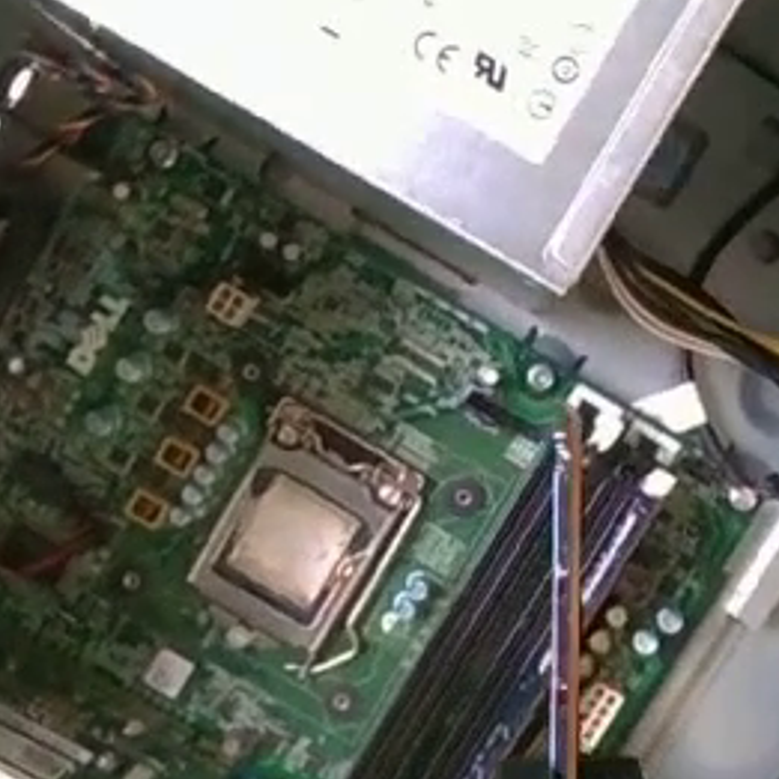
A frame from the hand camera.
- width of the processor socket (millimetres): 50
